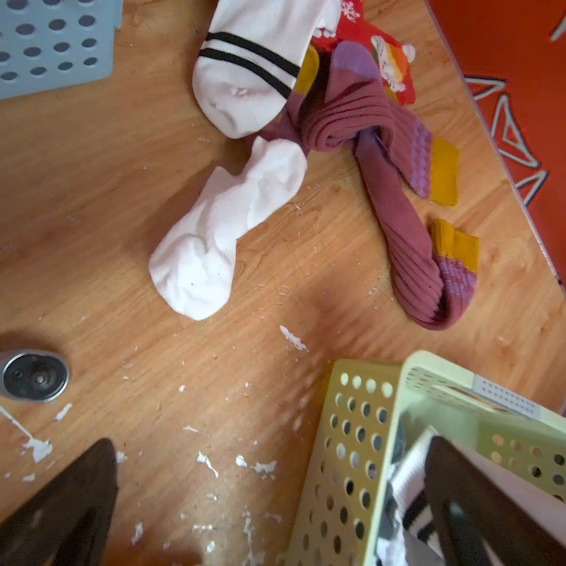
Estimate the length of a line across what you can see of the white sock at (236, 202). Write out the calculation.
Physical size: about 12.8 cm
Endpoints: (170, 306), (278, 139)
Size in pixels = sqrt((278 - 170)^2 + (306 - 139)^2) = 199 px
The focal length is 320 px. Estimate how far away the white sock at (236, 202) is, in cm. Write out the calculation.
Depth = focal length * physical size / size in pixels = 320 * 12.8 / 199 = 20.6 cm
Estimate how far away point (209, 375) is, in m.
0.225
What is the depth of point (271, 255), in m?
0.259
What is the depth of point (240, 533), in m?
0.219
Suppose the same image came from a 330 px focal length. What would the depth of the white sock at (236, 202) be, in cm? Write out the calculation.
Depth = focal length * physical size / size in pixels = 330 * 12.8 / 199 = 21.2 cm
